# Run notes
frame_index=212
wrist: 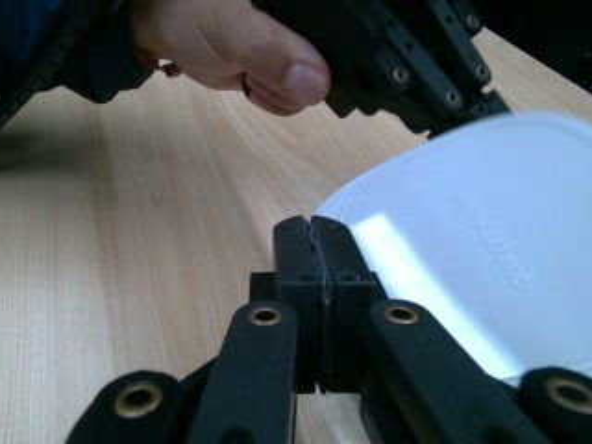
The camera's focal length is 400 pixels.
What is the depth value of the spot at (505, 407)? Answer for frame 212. Approx. 5.3 cm
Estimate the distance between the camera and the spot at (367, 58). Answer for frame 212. Approx. 15.3 cm
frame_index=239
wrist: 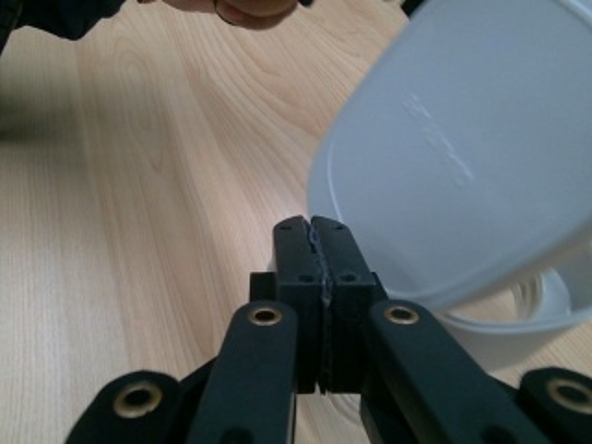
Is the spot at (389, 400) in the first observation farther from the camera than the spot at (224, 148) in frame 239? No
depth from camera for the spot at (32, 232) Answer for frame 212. Approx. 24.9 cm
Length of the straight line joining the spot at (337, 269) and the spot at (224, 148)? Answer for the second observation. Approx. 24.1 cm
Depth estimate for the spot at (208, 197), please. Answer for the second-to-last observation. Approx. 28.9 cm
